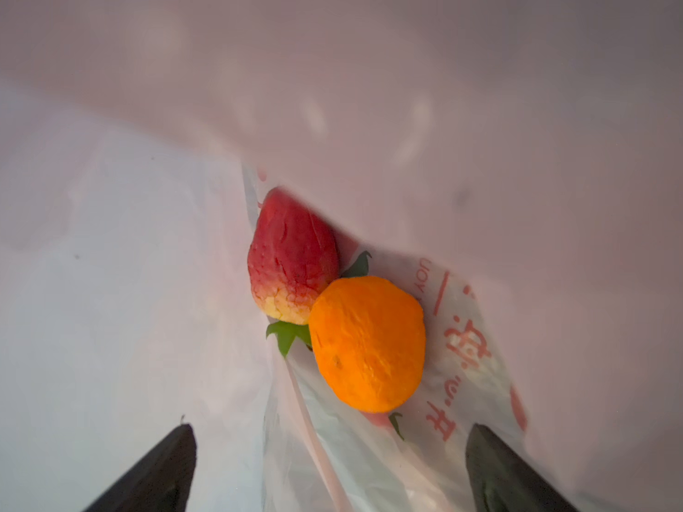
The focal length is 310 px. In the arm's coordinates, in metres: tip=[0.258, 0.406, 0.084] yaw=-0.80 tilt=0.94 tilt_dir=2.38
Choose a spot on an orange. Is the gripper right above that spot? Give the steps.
Orange: at (367, 344)
Going straight down, the gripper lands at: (463, 341)
Error right in the picture ≈ -0.024 m
Error up in the picture ≈ -0.002 m
Picture right, in the arm's axes = (cos(yaw), sin(yaw)) = (cos(-0.80), sin(-0.80)) = (0.697, -0.717)
Picture up, in the arm's axes = (-sin(yaw), cos(yaw)) = (0.717, 0.697)
Move = error right × picture right + error up × picture up = -0.024 × (0.697, -0.717) + (-0.002) × (0.717, 0.697) = (-0.018, 0.016) m
Target = tip + move = (0.258, 0.406) + (-0.018, 0.016) = (0.240, 0.422) m
Length of the move = √((-0.018)² + 0.016²) = 0.024 m
Lined up (within 0.02 m)? 0.024 ≥ 0.02, so no
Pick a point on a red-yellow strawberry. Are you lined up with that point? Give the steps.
Red-yellow strawberry: at (292, 256)
Going straight down, the gripper lands at: (463, 341)
Error right in the picture ≈ -0.079 m
Error up in the picture ≈ 0.016 m
Picture right, in the arm's axes = (cos(yaw), sin(yaw)) = (cos(-0.80), sin(-0.80)) = (0.697, -0.717)
Picture up, in the arm's axes = (-sin(yaw), cos(yaw)) = (0.717, 0.697)
Move = error right × picture right + error up × picture up = -0.079 × (0.697, -0.717) + 0.016 × (0.717, 0.697) = (-0.044, 0.068) m
Target = tip + move = (0.258, 0.406) + (-0.044, 0.068) = (0.214, 0.474) m
Length of the move = √((-0.044)² + 0.068²) = 0.081 m
Lined up (within 0.02 m)? 0.081 ≥ 0.02, so no
